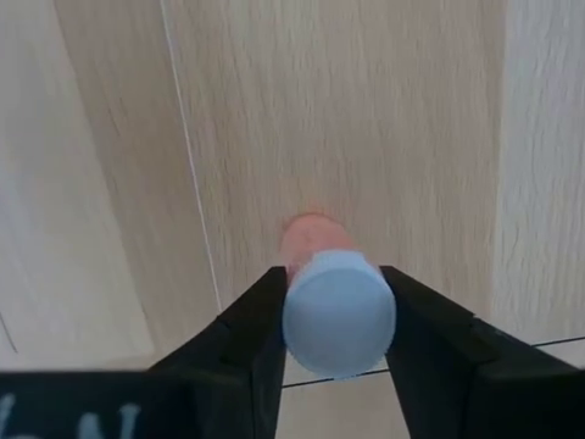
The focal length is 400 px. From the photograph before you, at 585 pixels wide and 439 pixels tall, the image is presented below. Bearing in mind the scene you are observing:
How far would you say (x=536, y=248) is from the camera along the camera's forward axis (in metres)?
0.15

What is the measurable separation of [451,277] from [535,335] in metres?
0.05

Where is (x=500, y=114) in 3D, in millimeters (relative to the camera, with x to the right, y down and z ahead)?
(72, -37, 137)

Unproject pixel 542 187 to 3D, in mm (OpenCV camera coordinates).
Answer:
(94, -12, 147)

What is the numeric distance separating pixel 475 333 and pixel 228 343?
0.04m

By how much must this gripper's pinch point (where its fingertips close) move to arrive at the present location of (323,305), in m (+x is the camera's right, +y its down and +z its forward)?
(-0.005, 0.001, -0.021)

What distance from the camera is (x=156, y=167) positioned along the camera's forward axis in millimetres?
179

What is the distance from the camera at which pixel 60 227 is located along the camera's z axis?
0.18 metres

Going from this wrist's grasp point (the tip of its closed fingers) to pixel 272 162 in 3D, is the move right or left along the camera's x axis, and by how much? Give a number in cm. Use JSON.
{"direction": "left", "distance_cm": 1.9}

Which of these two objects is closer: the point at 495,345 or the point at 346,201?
the point at 495,345

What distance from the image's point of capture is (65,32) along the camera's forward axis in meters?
0.16

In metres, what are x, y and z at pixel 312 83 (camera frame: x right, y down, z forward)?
(0.007, -0.044, 0.129)

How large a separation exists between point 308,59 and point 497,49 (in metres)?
0.06

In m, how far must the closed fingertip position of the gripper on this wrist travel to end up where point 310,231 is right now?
0.03

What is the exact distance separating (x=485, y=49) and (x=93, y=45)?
0.15 metres

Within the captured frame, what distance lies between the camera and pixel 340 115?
13.3 centimetres

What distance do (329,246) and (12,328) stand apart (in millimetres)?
176

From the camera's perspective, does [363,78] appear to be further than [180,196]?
No

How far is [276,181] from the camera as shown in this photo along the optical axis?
138mm

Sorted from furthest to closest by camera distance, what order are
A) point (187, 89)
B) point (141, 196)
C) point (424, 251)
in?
point (141, 196), point (424, 251), point (187, 89)

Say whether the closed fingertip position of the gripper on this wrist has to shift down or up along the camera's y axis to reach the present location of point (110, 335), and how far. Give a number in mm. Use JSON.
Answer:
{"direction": "down", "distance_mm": 42}

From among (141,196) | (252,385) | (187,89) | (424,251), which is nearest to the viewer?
(252,385)

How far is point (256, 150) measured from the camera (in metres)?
0.14

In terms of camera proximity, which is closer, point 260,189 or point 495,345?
point 495,345

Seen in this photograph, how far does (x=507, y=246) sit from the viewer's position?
6.05 inches

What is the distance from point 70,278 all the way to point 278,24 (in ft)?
0.50

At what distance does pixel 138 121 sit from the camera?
17.2 cm
